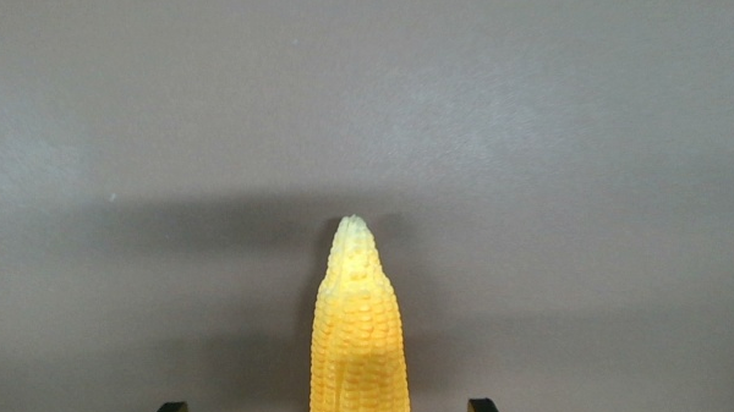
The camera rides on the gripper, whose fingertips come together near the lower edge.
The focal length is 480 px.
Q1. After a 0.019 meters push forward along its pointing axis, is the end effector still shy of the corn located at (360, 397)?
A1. Yes

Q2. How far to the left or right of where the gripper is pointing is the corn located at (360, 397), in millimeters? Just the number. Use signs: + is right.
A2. 11

